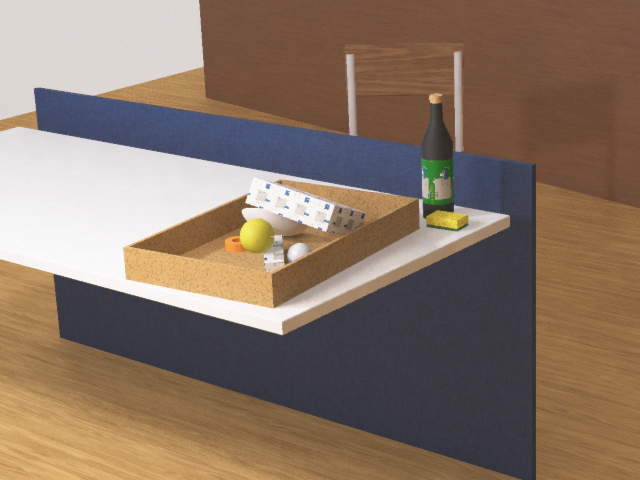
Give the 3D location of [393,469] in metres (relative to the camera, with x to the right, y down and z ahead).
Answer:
(0.198, 0.617, 4.008)

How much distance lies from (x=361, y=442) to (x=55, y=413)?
0.95m

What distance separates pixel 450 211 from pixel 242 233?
59.0 centimetres

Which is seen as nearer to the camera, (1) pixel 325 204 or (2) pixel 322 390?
(1) pixel 325 204

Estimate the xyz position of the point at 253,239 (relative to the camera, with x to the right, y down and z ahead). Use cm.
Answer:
(-14.5, -0.1, 325.4)

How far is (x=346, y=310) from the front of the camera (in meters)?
4.16

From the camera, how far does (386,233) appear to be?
11.205ft

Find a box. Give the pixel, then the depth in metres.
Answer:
[304,207], 3.274 metres

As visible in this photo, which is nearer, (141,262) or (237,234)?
(141,262)

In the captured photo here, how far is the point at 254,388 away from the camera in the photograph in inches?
176.77

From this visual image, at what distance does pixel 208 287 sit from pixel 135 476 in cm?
106.5

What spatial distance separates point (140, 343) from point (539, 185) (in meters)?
2.40

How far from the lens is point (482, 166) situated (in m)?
3.73

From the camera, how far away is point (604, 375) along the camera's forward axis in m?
4.54

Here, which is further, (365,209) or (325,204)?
(365,209)

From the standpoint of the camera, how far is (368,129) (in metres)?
7.43

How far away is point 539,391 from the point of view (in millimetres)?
4449

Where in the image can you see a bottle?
[437, 162]

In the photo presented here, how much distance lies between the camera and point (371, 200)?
3586mm
